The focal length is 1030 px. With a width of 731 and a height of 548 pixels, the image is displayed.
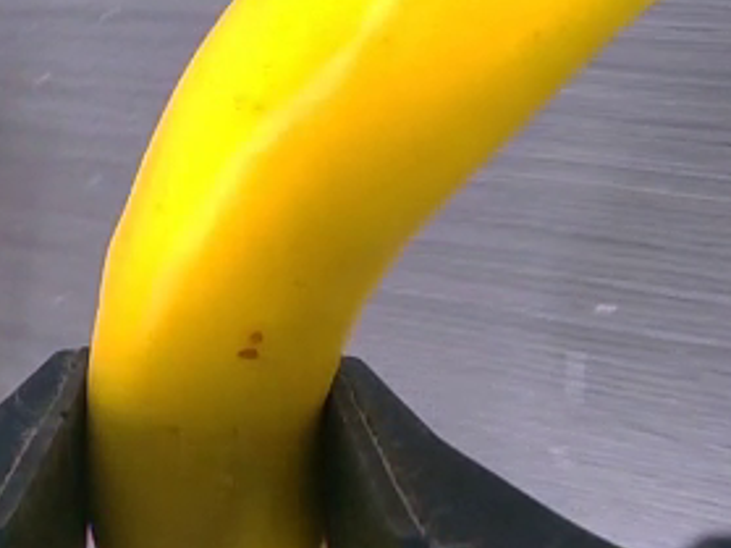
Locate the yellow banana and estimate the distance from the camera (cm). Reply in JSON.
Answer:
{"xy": [446, 27], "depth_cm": 9.7}

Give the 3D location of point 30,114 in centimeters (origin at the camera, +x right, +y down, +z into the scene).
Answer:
(-14.6, -7.0, 43.1)

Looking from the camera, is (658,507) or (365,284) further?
(658,507)

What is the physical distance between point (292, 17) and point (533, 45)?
23 mm

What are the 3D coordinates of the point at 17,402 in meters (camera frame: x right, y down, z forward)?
(-0.040, 0.015, 0.116)

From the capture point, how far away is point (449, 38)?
0.097 metres

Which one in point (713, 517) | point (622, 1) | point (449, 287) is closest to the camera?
point (622, 1)

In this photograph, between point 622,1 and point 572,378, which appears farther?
point 572,378

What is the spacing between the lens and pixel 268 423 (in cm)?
11.8

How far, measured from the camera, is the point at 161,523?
0.122 meters

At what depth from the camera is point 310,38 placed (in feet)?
0.326

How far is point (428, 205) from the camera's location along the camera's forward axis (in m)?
0.110

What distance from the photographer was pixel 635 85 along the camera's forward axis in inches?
13.65

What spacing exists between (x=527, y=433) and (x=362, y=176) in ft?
0.872

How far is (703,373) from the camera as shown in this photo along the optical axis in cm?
33.8

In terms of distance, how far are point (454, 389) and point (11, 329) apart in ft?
0.641

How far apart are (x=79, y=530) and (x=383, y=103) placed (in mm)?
62

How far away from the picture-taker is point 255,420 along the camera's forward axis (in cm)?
11.7
